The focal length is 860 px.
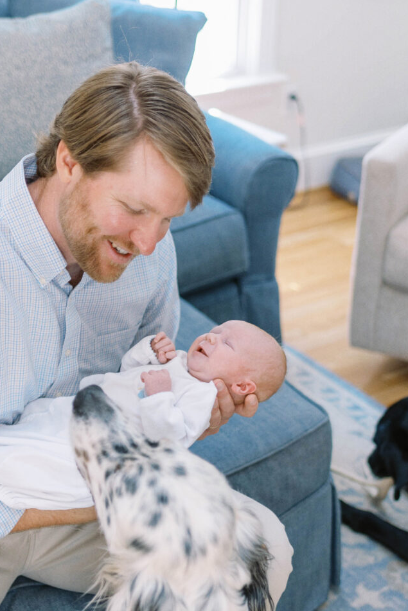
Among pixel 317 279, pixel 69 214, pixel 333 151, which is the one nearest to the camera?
pixel 69 214

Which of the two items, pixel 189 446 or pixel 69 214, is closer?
pixel 69 214

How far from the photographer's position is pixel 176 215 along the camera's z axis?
1.31m

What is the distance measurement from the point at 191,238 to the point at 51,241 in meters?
0.95

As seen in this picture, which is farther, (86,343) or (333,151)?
(333,151)

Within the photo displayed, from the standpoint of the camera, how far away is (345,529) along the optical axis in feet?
6.90

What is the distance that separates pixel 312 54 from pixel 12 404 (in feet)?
9.19

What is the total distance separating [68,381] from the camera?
4.80 feet

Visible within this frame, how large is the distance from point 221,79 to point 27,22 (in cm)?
140

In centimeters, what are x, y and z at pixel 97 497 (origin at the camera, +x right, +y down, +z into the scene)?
(-13, 24, 106)

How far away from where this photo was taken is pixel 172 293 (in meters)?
1.66

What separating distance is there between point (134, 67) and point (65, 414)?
55cm

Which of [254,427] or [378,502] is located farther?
[378,502]

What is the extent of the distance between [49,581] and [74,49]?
1423mm

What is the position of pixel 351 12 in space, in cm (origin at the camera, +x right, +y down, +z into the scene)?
(65, -130, 377)

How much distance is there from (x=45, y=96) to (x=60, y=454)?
4.07ft

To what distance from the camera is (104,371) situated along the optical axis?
161 cm

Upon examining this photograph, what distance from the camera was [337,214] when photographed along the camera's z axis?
3.77m

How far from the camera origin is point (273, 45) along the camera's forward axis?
3.57 m

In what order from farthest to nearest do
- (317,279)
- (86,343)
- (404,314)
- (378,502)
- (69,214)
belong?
1. (317,279)
2. (404,314)
3. (378,502)
4. (86,343)
5. (69,214)

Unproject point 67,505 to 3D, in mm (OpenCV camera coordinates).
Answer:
(-202, 296, 1271)

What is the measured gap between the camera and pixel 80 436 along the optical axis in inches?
44.5

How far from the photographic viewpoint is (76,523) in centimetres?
136
